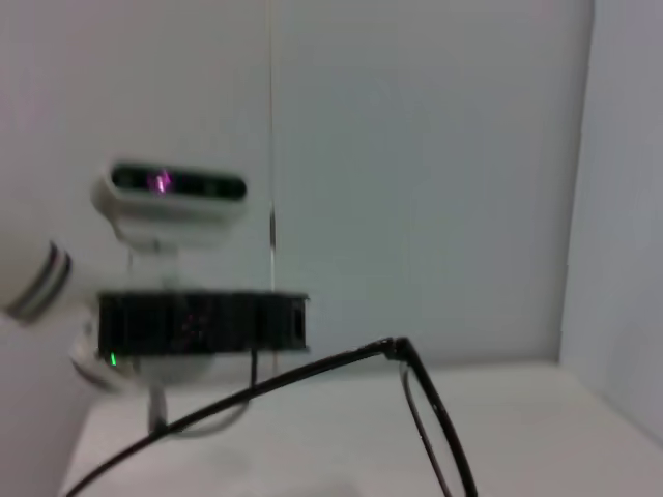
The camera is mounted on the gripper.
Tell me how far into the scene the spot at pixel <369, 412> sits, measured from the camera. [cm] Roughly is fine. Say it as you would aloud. seventy-eight centimetres
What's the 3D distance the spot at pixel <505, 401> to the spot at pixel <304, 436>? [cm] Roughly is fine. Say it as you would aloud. twenty-six centimetres
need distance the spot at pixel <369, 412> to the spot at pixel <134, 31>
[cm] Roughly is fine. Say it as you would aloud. fifty-two centimetres
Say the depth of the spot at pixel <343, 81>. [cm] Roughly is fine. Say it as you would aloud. seventy-nine centimetres
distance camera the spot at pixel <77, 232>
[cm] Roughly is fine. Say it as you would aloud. seventy-five centimetres
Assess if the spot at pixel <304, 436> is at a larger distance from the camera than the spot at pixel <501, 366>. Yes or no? no
